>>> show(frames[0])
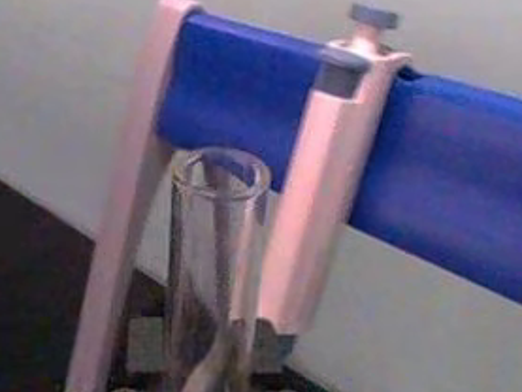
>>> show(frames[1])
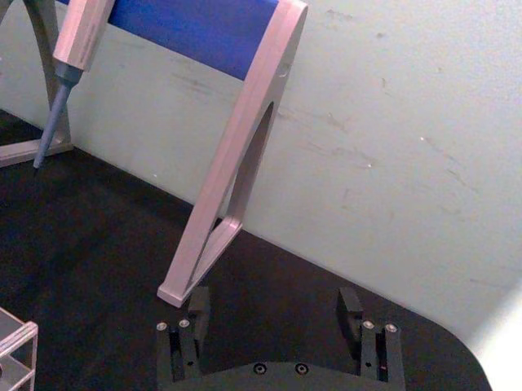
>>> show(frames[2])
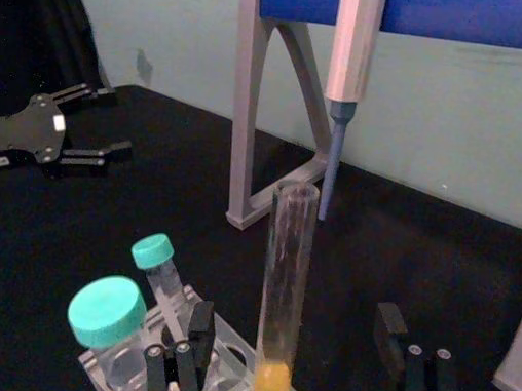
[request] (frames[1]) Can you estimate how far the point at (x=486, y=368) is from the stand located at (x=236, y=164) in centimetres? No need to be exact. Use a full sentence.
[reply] The vector from the stand located at (x=236, y=164) to the point at (x=486, y=368) has a length of 45 cm.
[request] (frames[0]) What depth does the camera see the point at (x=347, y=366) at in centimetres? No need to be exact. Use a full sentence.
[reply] The point at (x=347, y=366) lies at roughly 52 cm from the camera.
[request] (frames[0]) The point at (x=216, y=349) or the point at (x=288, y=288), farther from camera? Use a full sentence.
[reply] Between the point at (x=216, y=349) and the point at (x=288, y=288), the object deeper in the scene is the point at (x=288, y=288).
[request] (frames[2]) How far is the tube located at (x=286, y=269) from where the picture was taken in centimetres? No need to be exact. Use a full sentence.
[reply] The distance from the camera to the tube located at (x=286, y=269) is 16 cm.
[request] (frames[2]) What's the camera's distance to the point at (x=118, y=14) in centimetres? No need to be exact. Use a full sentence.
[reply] The distance between the lens and the point at (x=118, y=14) is 78 cm.
